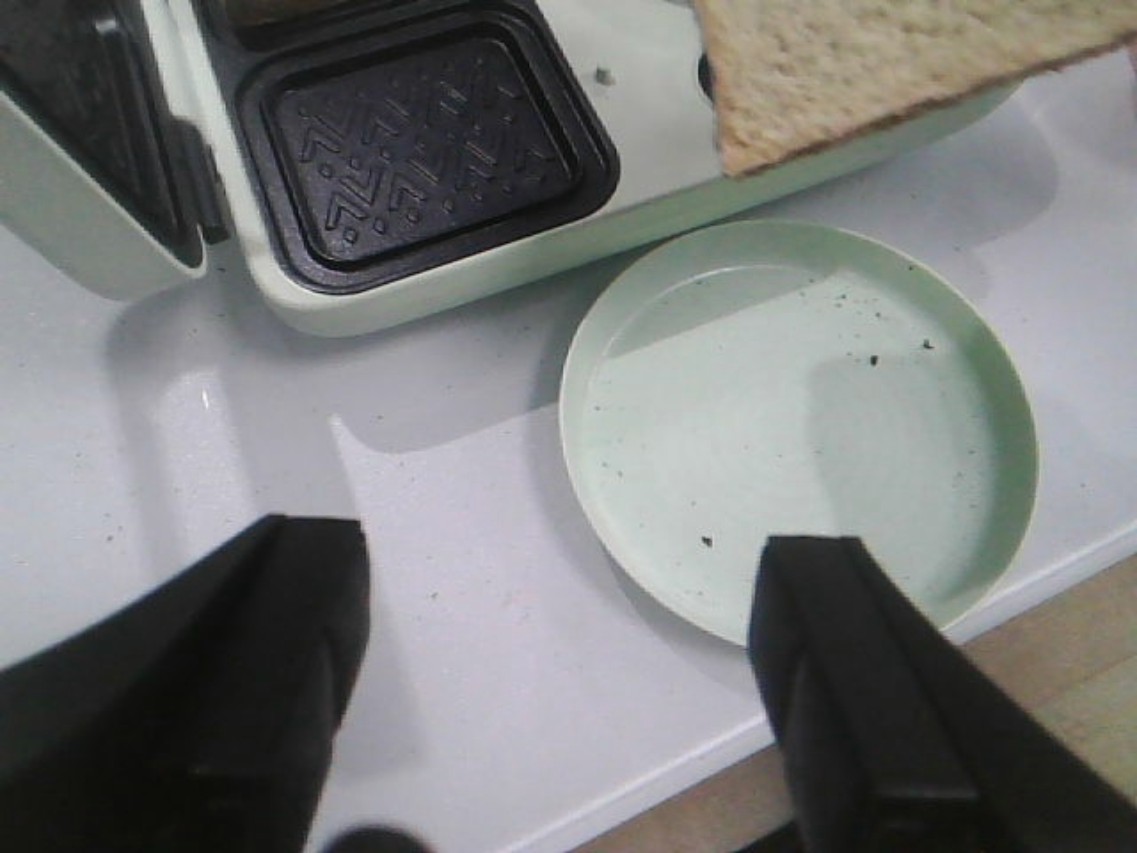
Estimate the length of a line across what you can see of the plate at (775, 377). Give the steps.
Physical size ~ 18.8 cm
Edge pixels: (564, 450), (1027, 405)
Size in the image = sqrt((1027 - 564)**2 + (450 - 405)**2) = 465 px
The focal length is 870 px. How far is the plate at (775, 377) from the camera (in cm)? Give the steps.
Distance = focal length * physical size / size in the image = 870 * 18.8 / 465 = 35.2 cm
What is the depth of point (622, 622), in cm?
33.2
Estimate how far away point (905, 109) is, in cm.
22.0
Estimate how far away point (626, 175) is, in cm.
35.1
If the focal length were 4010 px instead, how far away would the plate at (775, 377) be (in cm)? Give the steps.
Distance = focal length * physical size / size in the image = 4010 * 18.8 / 465 = 162.1 cm
